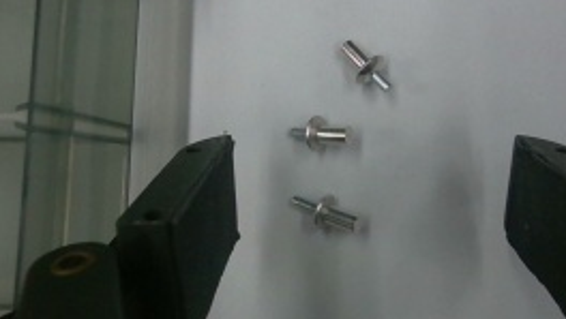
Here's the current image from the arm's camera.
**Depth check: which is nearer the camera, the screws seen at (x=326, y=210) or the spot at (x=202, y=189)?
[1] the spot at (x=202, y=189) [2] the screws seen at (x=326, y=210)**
1

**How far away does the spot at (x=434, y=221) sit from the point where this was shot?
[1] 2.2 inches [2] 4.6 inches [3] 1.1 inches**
2

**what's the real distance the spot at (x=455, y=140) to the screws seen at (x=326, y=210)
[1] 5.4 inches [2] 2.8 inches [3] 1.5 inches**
3

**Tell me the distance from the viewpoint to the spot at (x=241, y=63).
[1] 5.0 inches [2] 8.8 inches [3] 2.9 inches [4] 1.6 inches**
1

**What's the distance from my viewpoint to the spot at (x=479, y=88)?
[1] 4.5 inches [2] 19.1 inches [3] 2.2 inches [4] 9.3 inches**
1

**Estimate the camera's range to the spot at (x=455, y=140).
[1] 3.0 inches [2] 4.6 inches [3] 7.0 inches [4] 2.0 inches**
2

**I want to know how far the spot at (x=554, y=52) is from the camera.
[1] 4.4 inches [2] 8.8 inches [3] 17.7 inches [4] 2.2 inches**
1

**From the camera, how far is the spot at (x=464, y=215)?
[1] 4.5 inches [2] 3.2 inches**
1

